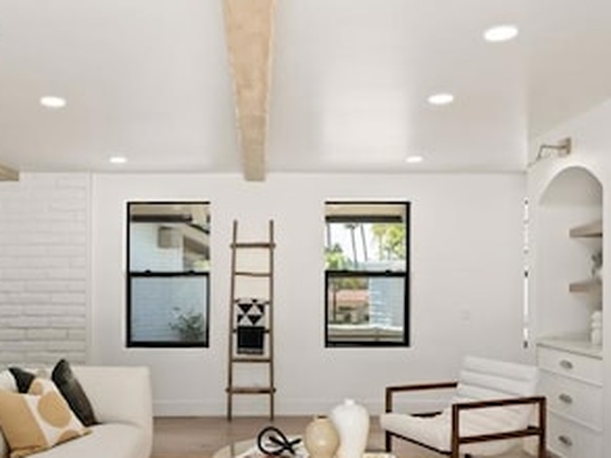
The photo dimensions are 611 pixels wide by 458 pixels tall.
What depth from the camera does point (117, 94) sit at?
351 centimetres

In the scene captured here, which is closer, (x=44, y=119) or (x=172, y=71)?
(x=172, y=71)

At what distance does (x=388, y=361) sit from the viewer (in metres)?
6.06

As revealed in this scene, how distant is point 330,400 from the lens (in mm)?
5986

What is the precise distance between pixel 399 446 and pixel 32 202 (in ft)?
13.2

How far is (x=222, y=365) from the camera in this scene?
5909 mm

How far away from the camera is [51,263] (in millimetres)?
5829

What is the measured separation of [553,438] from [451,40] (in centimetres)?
294

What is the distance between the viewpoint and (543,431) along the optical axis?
3.92 meters

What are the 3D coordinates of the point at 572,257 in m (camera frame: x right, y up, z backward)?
(1.99, -0.24, -4.90)

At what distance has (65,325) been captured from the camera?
577 cm

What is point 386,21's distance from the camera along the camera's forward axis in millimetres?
2623

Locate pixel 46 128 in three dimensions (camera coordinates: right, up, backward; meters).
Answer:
(-1.78, 0.68, -4.22)

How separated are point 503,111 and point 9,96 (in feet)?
9.70

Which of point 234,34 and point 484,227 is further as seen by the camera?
point 484,227

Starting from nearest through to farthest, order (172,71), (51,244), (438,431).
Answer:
1. (172,71)
2. (438,431)
3. (51,244)

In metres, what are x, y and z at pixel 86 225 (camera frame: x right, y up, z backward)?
(-2.13, 0.02, -5.90)

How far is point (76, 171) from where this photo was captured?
5.89 metres

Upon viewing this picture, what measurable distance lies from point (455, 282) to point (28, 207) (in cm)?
420

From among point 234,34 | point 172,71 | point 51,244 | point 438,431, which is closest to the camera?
point 234,34

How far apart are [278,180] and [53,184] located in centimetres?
218

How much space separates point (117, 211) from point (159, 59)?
327cm

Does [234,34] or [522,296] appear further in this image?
[522,296]
